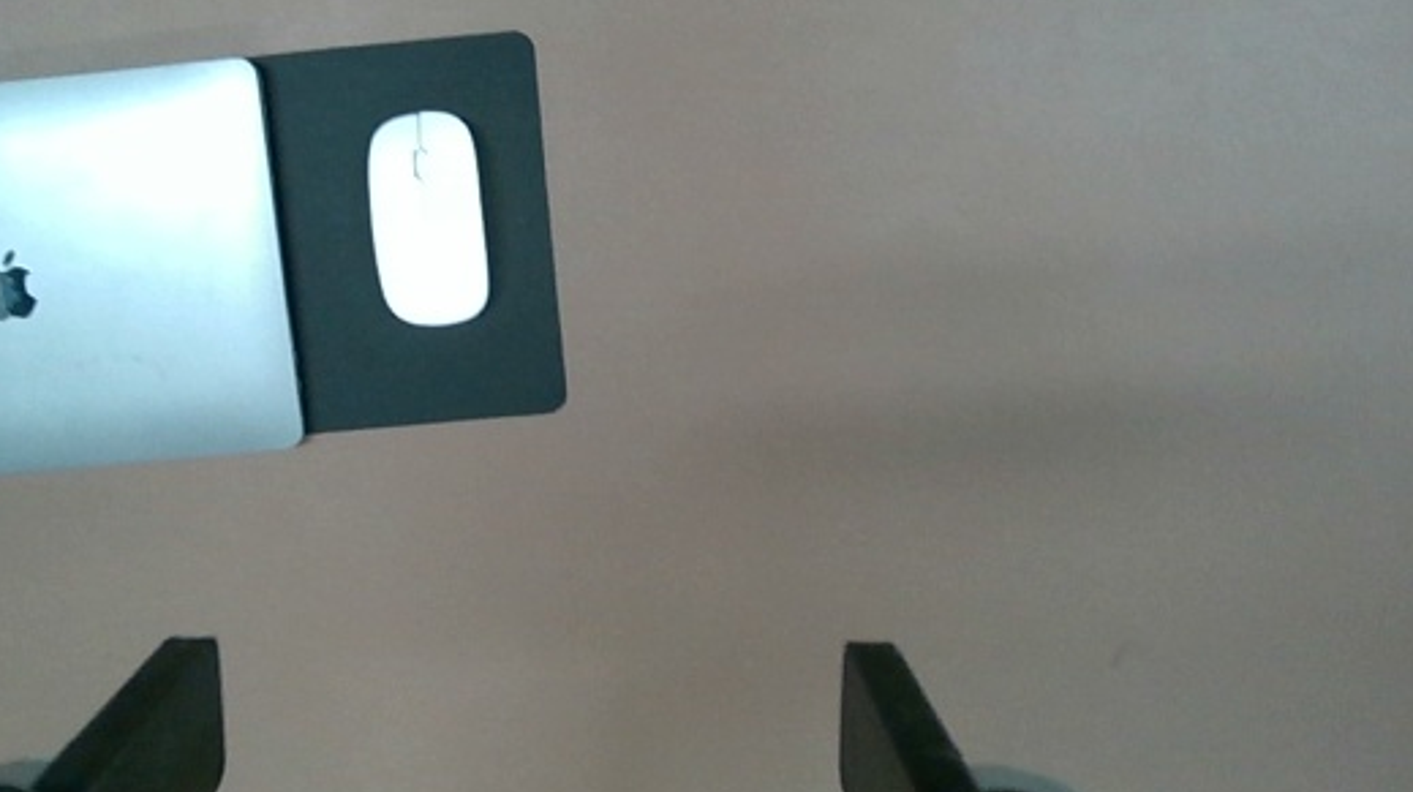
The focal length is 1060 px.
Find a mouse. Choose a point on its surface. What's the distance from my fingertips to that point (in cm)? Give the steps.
Where the fingertips would meet: at (530, 696), depth ≈ 16.4 cm
Mouse: at (428, 216), depth ≈ 56.2 cm
Forward = object depth - fingertip depth = 56.2 - 16.4 = 39.8 cm
Right of the fingertips ≈ -7.9 cm
Down from the fingertips ≈ -10.5 cm
Distance = √(forward² + right² + down²) = √(39.8² + (-7.9)² + (-10.5)²) = 41.9 cm
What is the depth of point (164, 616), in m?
0.602
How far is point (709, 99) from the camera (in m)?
0.568
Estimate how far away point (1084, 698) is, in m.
0.610
